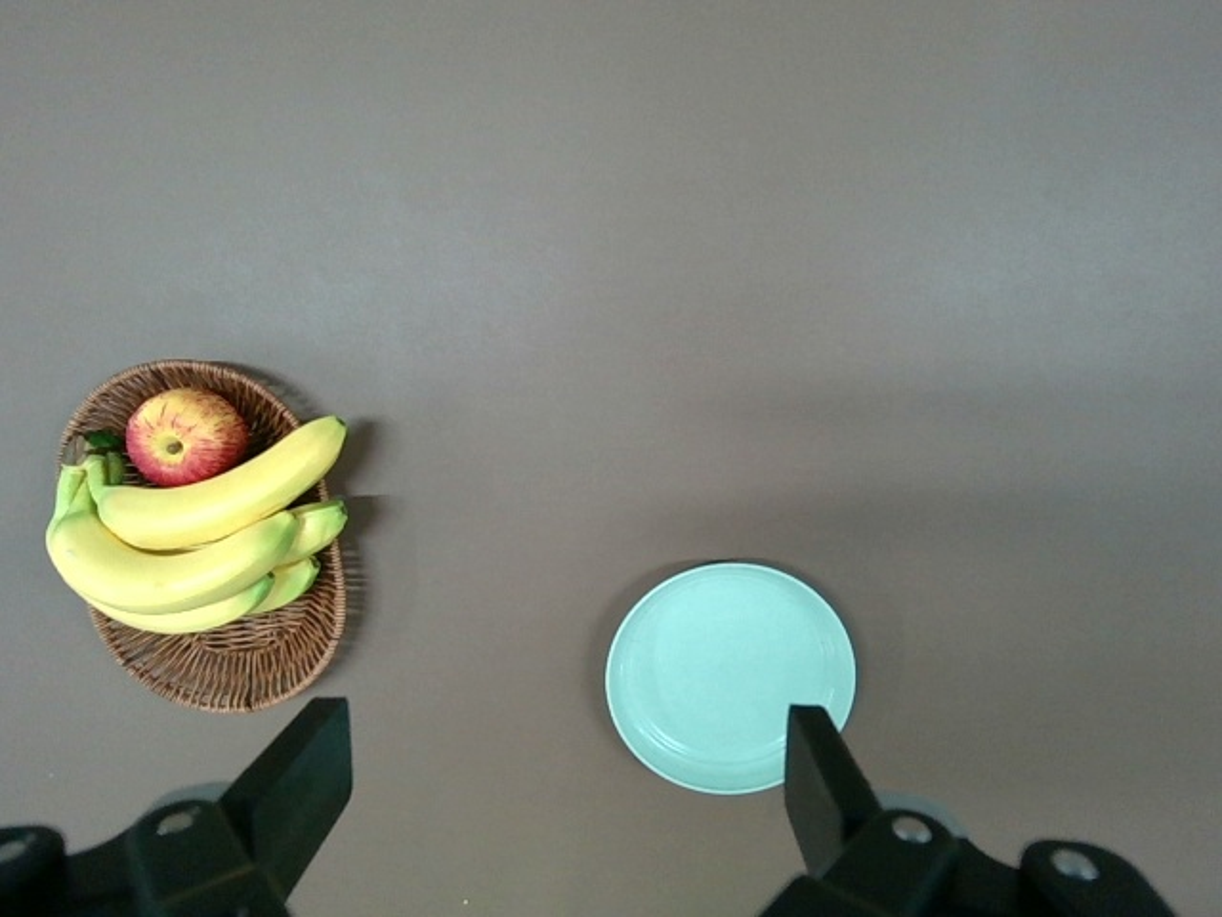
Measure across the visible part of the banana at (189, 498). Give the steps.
True span ≈ 16.1 cm
Opposite edges: (102, 519), (331, 464)
Span in the image = sqrt((331 - 102)^2 + (519 - 464)^2) = 236 px
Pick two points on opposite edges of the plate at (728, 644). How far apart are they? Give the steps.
True span ≈ 19.8 cm
Opposite edges: (640, 757), (815, 593)
Span in the image = sqrt((815 - 640)^2 + (757 - 593)^2) = 240 px
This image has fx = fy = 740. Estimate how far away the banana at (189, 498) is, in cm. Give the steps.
Depth = focal length * true span / span in the image = 740 * 16.1 / 236 = 50.5 cm
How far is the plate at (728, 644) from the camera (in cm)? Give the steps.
Depth = focal length * true span / span in the image = 740 * 19.8 / 240 = 61.0 cm
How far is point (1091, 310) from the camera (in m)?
0.561
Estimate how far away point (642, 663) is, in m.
0.606
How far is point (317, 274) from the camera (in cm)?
55.8
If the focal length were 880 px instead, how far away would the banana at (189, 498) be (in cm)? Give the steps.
Depth = focal length * true span / span in the image = 880 * 16.1 / 236 = 60.0 cm
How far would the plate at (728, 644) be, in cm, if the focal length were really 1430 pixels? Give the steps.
Depth = focal length * true span / span in the image = 1430 * 19.8 / 240 = 118.0 cm
